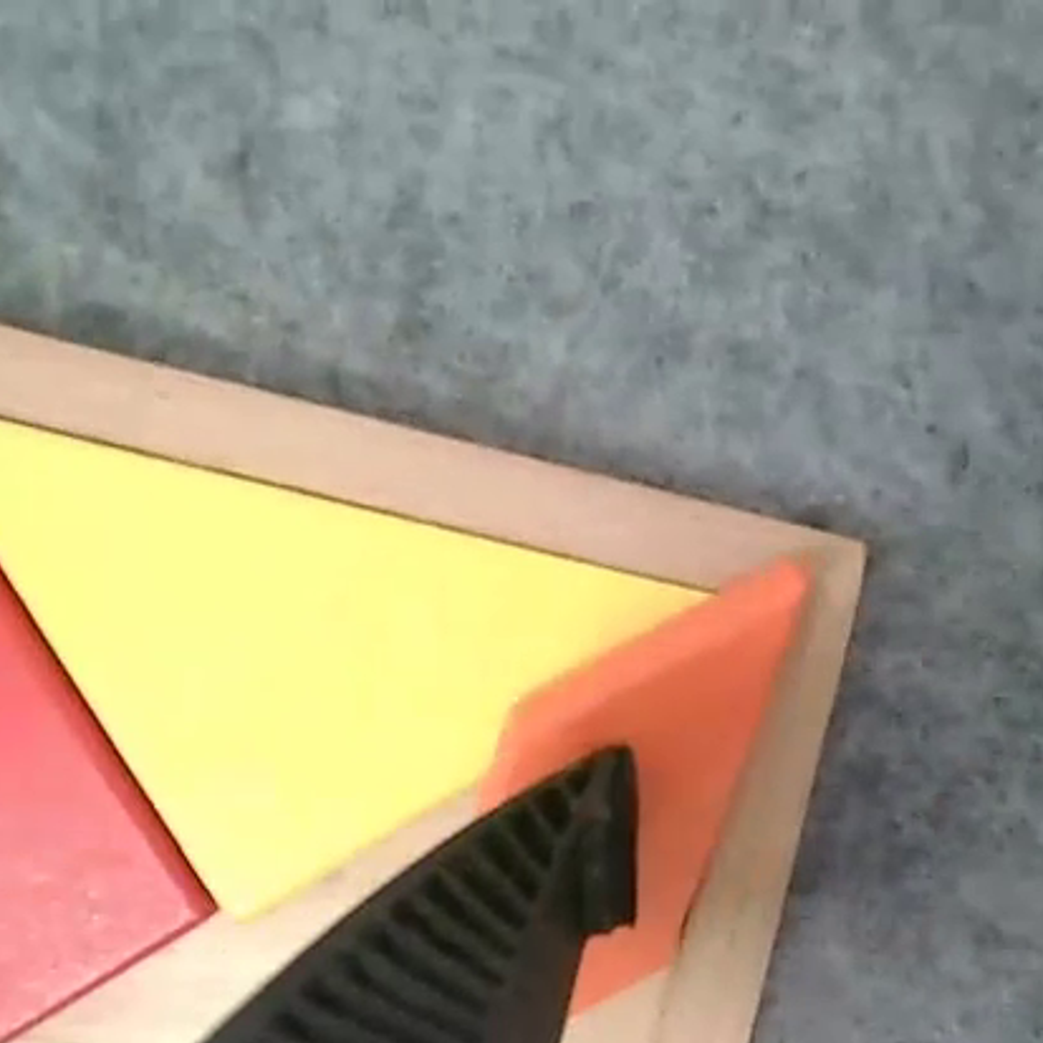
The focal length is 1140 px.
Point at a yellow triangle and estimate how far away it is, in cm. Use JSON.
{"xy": [301, 667], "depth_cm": 12.9}
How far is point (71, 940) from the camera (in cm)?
12.9
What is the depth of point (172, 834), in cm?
13.1
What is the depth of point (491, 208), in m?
0.137
